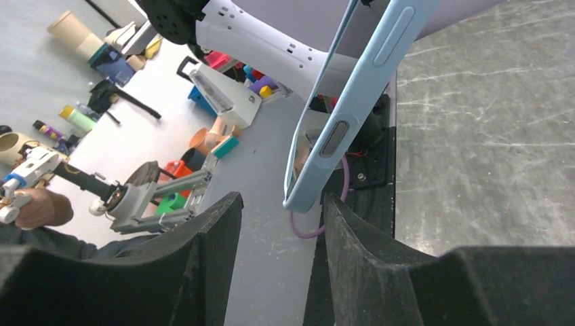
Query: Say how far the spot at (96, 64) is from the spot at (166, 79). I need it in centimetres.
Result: roughly 54.7cm
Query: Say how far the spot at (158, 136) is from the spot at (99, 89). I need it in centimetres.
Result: roughly 55.5cm
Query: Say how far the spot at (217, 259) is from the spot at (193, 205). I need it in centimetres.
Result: roughly 72.3cm
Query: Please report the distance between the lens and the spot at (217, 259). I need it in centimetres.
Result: roughly 10.3cm
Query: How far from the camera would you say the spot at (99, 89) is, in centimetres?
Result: roughly 229.3cm
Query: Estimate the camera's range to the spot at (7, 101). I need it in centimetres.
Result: roughly 205.6cm
